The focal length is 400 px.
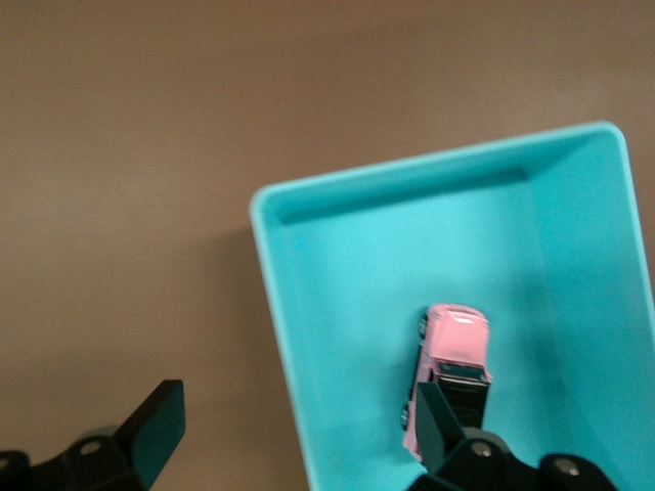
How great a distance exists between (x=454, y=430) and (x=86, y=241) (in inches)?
13.37

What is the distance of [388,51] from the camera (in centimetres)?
34.8

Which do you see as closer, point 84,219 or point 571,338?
point 571,338

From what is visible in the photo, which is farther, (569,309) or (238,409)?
(238,409)

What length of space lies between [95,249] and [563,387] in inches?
16.65

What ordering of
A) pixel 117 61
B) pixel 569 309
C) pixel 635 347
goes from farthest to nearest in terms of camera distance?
pixel 117 61 > pixel 569 309 > pixel 635 347

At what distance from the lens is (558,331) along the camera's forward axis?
0.334m

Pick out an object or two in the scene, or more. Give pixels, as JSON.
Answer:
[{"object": "pink jeep toy", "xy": [457, 350]}]

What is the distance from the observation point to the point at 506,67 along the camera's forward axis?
1.161 ft

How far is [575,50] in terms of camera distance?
35.6 cm

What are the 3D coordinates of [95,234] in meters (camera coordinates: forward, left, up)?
(0.341, 0.203, 0.011)

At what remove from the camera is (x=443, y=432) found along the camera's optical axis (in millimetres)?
115

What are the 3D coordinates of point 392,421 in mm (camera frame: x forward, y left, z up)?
(341, -54, -151)

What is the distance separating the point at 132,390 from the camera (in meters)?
0.346

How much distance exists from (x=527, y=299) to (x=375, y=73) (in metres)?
0.238

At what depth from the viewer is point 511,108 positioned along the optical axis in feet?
1.169

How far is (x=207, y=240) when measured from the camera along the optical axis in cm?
34.6

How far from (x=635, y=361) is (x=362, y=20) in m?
0.336
